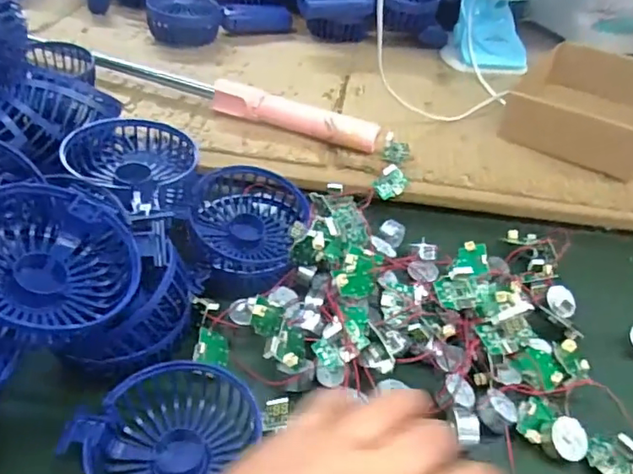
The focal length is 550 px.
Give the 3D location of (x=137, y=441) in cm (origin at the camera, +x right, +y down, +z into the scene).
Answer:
(-10.5, 12.0, 32.1)

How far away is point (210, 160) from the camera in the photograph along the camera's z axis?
0.500 m

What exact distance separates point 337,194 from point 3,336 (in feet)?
0.969

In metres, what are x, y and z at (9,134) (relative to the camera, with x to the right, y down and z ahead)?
(-0.226, -0.075, 0.403)

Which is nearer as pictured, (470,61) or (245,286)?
(245,286)

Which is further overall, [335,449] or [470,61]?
[470,61]

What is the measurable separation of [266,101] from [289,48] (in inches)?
7.65

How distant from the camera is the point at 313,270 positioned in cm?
40.7

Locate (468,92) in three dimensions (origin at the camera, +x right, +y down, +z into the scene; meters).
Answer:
(0.176, -0.168, 0.635)

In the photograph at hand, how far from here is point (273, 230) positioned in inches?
16.83

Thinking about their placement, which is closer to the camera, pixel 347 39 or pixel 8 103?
pixel 8 103

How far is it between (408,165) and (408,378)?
0.720 ft

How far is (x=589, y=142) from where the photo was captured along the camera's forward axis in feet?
1.685

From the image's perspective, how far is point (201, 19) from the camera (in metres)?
0.660

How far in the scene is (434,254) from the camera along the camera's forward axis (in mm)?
438

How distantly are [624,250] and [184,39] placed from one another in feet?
1.734

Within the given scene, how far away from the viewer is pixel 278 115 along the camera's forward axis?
1.723 feet

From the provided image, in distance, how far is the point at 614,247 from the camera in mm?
486

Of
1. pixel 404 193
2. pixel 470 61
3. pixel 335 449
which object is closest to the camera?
pixel 335 449

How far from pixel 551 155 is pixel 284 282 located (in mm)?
314

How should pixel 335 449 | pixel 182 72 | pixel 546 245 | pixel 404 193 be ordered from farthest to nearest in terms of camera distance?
pixel 182 72 → pixel 404 193 → pixel 546 245 → pixel 335 449

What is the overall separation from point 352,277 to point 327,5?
16.62 inches

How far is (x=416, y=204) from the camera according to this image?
1.673ft
